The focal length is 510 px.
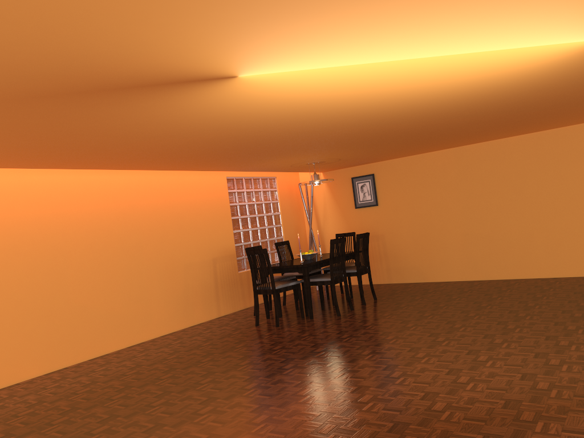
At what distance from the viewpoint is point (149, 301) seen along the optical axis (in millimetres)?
5324

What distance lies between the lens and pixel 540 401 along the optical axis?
8.16 ft

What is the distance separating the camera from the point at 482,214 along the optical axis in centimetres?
632

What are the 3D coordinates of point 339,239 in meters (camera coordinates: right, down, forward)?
(0.50, 0.21, 5.34)

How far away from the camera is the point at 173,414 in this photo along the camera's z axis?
2967mm

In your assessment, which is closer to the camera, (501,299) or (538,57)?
(538,57)

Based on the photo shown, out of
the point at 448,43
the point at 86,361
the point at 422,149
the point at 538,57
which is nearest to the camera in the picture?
the point at 448,43

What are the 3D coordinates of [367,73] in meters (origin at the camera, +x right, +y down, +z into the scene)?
(0.38, -0.72, 2.51)

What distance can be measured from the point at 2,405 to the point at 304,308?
10.8 feet

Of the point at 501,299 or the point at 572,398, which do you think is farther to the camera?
the point at 501,299

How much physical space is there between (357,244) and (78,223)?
293cm

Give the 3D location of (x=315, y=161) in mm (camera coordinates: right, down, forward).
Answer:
(276, -686, 6049)

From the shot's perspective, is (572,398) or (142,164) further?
(142,164)

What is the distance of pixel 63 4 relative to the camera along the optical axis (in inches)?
55.6

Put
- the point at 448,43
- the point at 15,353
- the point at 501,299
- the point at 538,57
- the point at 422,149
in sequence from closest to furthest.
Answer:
the point at 448,43 < the point at 538,57 < the point at 15,353 < the point at 501,299 < the point at 422,149

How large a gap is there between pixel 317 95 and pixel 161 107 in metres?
0.85

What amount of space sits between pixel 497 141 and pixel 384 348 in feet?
11.6

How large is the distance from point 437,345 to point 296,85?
2.23 metres

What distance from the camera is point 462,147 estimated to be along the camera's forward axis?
6.41 m

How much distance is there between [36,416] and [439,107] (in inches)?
135

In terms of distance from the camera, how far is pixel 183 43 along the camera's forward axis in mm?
1811

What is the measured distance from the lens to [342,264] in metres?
5.49

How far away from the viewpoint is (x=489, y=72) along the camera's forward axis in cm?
279
